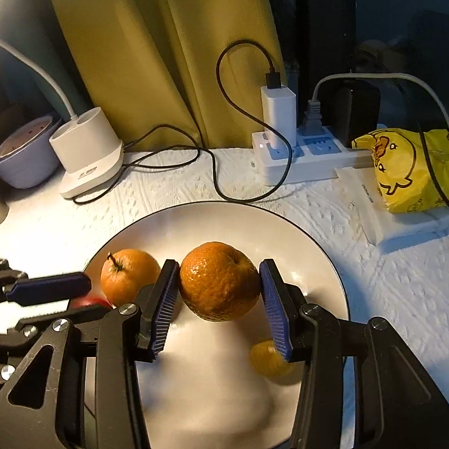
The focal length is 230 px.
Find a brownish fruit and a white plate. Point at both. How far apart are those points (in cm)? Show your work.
Brownish fruit: pixel (218, 280), depth: about 10.2 cm
White plate: pixel (204, 398), depth: about 10.0 cm
Difference across the image: about 7.8 cm
Depth difference = 10.2 - 10.0 = 0.2 cm
Total distance = sqrt(difference across the image^2 + depth difference^2) = sqrt(7.8^2 + 0.2^2) = 7.8 cm
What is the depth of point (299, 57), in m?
0.249
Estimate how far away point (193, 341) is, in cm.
12.8
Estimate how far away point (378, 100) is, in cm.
17.0
